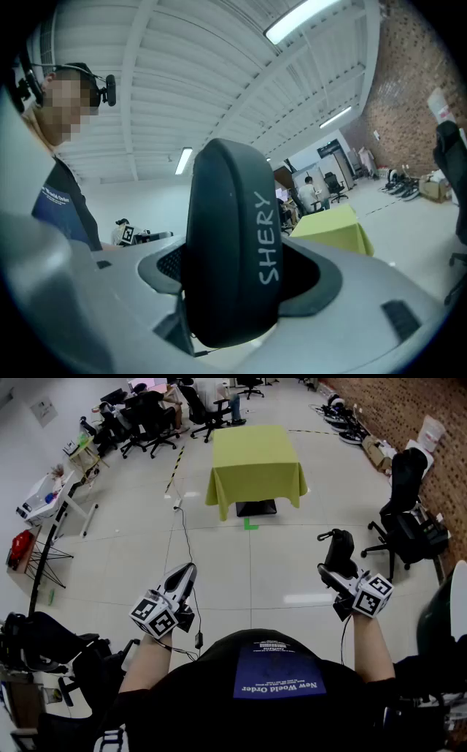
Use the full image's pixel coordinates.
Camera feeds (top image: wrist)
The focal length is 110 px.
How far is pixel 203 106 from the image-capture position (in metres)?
1.688

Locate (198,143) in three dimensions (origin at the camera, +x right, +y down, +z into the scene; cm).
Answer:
(-92.0, -103.4, 264.7)

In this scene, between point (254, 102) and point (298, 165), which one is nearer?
point (254, 102)

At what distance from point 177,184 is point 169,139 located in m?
1.891

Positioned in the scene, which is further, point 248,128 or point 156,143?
point 248,128

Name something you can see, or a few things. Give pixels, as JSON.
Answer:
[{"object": "black rounded case", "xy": [232, 241]}]

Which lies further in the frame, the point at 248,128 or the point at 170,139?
the point at 248,128

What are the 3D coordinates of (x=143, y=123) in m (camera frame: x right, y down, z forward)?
(-1.614, -1.083, 1.478)

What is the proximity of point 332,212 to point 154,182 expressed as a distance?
14.531ft

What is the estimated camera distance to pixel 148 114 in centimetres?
139.5

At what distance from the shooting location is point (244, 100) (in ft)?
5.276

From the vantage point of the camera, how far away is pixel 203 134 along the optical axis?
7.920ft

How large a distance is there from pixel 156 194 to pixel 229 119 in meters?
3.134

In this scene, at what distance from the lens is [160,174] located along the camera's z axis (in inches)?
127.26

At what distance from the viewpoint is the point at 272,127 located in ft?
9.360

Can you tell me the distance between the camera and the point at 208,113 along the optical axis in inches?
73.84

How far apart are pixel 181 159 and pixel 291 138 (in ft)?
13.328

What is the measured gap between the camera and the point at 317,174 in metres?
4.513
